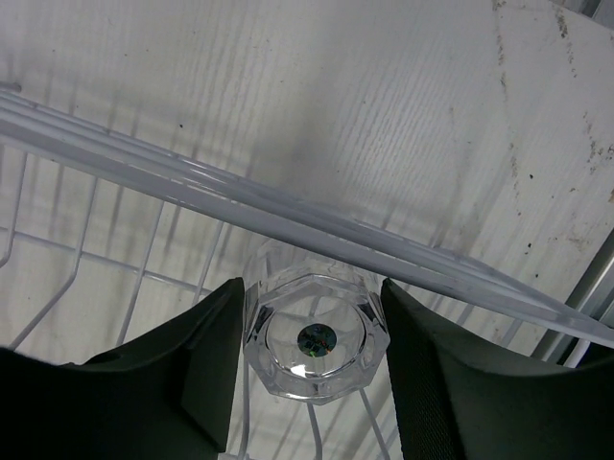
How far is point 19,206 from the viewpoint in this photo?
199 millimetres

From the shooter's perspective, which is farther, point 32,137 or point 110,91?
point 110,91

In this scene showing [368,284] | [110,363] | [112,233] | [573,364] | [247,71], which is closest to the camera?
[110,363]

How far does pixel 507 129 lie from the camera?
0.196 meters

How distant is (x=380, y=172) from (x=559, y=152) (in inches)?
3.86

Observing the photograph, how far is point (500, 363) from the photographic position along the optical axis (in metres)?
0.071

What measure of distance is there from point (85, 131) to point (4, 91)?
0.130ft

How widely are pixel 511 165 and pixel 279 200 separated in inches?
4.99

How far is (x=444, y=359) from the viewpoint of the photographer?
0.249ft

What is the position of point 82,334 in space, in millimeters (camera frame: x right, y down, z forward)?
(-141, 60, 227)

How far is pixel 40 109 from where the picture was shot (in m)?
0.184

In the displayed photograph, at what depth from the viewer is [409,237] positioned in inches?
8.44

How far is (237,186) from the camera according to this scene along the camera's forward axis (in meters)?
0.200

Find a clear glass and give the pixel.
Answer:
[316, 335]

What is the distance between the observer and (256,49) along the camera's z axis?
0.178 metres

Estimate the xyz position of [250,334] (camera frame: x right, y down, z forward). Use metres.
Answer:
(-0.021, 0.033, 0.125)

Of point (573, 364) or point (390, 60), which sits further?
point (573, 364)

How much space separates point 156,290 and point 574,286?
0.829ft
